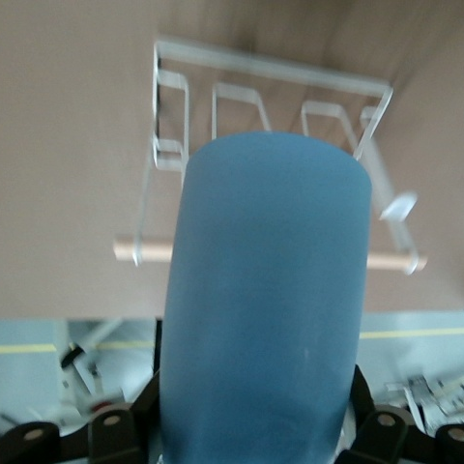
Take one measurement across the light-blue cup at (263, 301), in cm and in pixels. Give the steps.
Real span: about 6.1 cm
Edges: (168, 293), (361, 310)
Span in pixels = sqrt((361 - 168)^2 + (310 - 293)^2) = 194 px
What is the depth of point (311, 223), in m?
0.107
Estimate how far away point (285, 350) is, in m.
0.103
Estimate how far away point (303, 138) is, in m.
0.109
